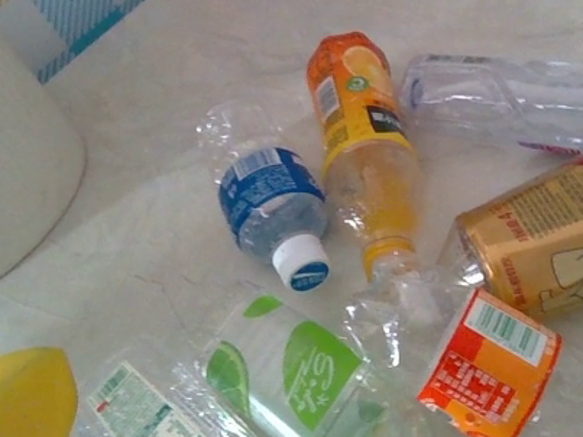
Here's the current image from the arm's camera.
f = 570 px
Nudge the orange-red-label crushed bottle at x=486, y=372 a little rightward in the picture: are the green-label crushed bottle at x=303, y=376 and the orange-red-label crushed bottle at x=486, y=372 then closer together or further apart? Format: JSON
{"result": "further apart"}
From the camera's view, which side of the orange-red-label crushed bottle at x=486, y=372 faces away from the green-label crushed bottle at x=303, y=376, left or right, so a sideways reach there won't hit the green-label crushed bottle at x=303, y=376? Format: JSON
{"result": "right"}
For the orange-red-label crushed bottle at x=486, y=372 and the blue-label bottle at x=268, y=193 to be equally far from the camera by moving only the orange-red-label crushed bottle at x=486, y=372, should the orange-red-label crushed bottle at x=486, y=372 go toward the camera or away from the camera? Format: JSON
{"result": "away from the camera"}
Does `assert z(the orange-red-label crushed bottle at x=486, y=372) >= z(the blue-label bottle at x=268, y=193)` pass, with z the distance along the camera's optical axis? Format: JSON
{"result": "no"}
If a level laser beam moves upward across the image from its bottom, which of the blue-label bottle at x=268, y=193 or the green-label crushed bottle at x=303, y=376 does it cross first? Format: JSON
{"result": "the green-label crushed bottle"}
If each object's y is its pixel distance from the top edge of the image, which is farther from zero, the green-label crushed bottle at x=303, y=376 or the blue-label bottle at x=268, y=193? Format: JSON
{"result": "the green-label crushed bottle"}
